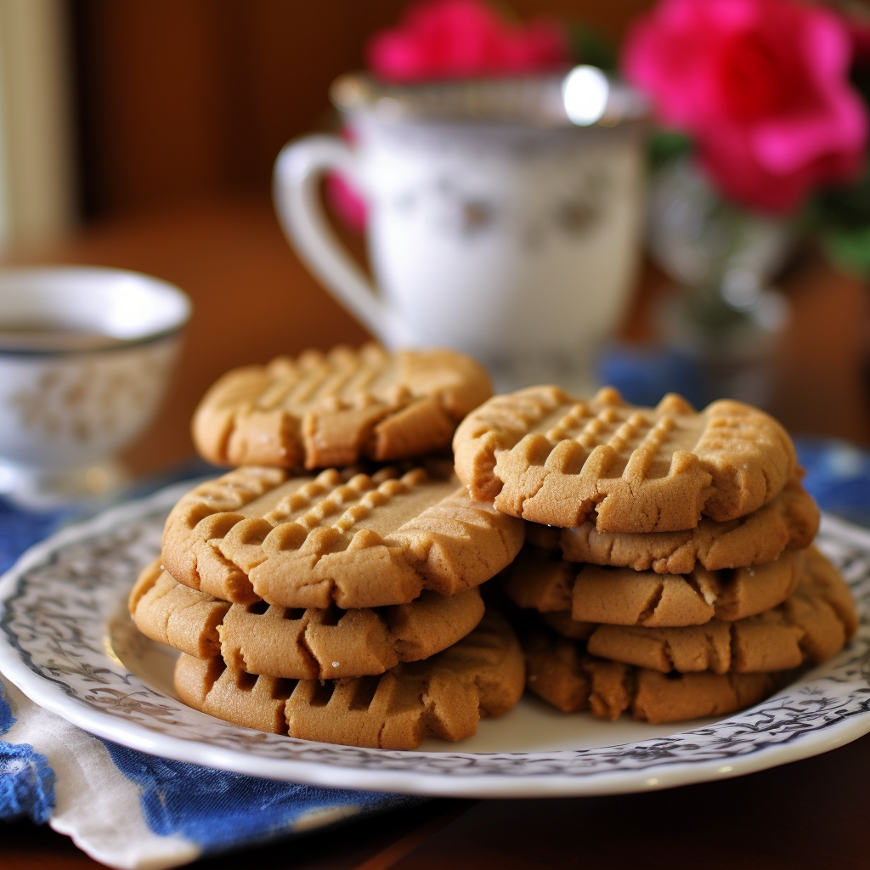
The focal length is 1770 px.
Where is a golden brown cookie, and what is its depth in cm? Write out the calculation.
Pixel: (333, 538)
Edge pixels: (164, 538), (521, 538)
Size in pixels = 521 - 164 = 357 px
True size ≈ 6.8 cm
Depth = focal length × true size / size in pixels = 1770 × 6.8 / 357 = 33.7 cm
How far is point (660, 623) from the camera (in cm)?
34.0
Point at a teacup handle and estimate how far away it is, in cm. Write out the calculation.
Pixel: (321, 234)
Edge pixels: (290, 143), (389, 347)
Size in pixels = √((389 - 290)² + (347 - 143)²) = 227 px
True size ≈ 6.8 cm
Depth = focal length × true size / size in pixels = 1770 × 6.8 / 227 = 53.0 cm
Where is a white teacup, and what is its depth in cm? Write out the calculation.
Pixel: (477, 231)
Edge pixels: (277, 177), (635, 273)
Size in pixels = √((635 - 277)² + (273 - 177)²) = 371 px
True size ≈ 10.6 cm
Depth = focal length × true size / size in pixels = 1770 × 10.6 / 371 = 50.6 cm
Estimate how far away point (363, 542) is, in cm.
32.8
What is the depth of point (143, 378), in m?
0.460
